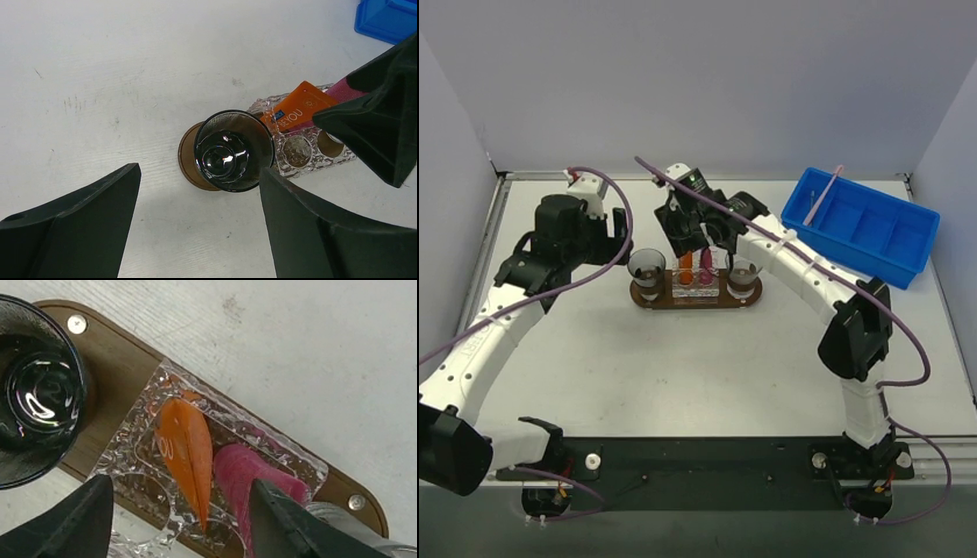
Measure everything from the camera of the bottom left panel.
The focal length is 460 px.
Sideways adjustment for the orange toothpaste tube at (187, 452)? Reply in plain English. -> The lateral move that lines the hand up with the orange toothpaste tube at (187, 452) is 0.3 centimeters right.
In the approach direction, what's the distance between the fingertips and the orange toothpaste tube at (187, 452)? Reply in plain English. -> In the gripper's forward direction, the gap from the tips to the orange toothpaste tube at (187, 452) measures 1.9 centimeters.
